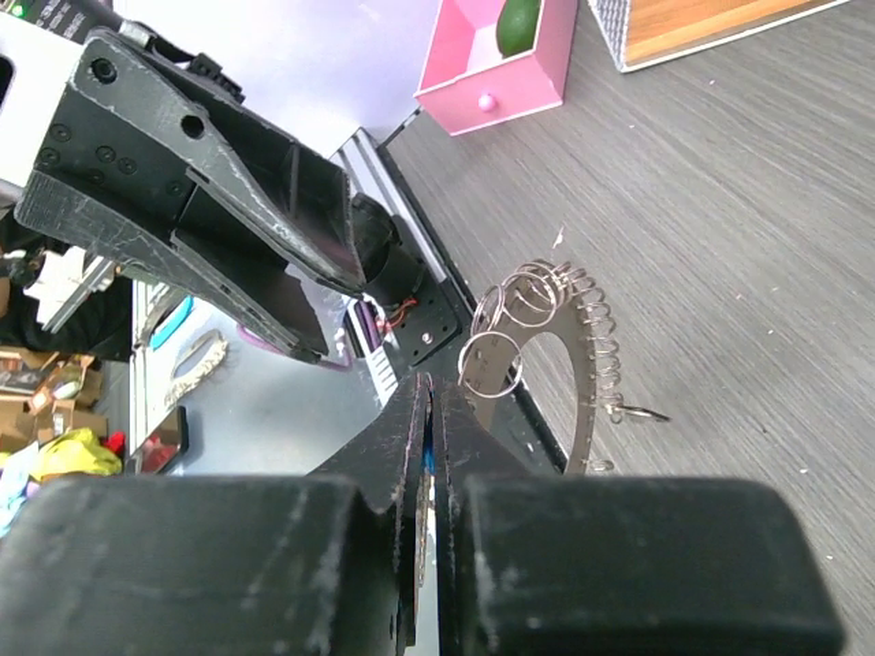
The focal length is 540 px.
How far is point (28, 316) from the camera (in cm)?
148.6
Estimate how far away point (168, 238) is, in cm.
20.0
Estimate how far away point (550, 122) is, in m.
0.56
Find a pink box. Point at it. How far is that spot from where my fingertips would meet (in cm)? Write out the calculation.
Where the fingertips would meet: at (429, 392), depth ≈ 14.9 cm
Pink box: at (472, 89), depth ≈ 56.8 cm
Ahead = object depth − fingertip depth = 56.8 − 14.9 = 41.9 cm
Right of the fingertips ≈ 3.8 cm
Down from the fingertips ≈ -27.1 cm
Total distance = √(ahead² + right² + down²) = √(41.9² + 3.8² + (-27.1)²) = 50.0 cm
